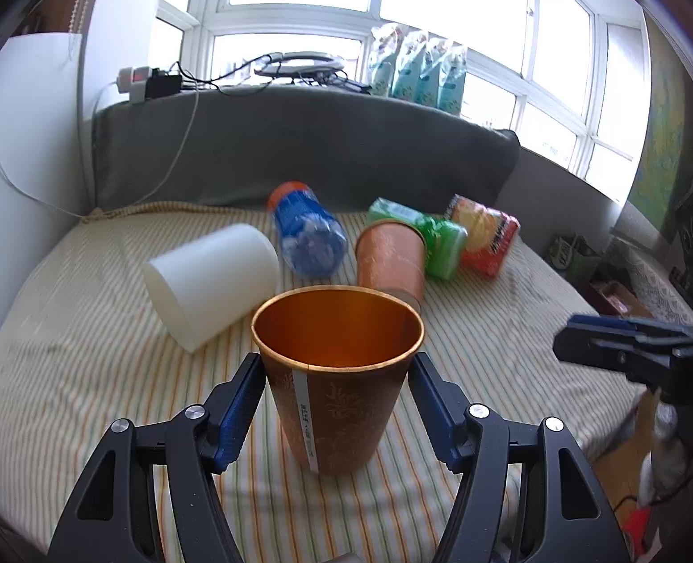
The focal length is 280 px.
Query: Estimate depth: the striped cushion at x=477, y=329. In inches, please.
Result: 9.5 in
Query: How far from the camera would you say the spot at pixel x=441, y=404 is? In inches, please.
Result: 3.1 in
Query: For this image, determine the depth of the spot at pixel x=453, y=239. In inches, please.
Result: 10.6 in
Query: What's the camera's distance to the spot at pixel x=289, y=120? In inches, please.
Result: 14.2 in
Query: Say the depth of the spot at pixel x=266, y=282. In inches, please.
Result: 8.1 in
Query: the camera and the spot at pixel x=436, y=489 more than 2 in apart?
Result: Yes
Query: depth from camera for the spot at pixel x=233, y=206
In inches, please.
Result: 16.2 in
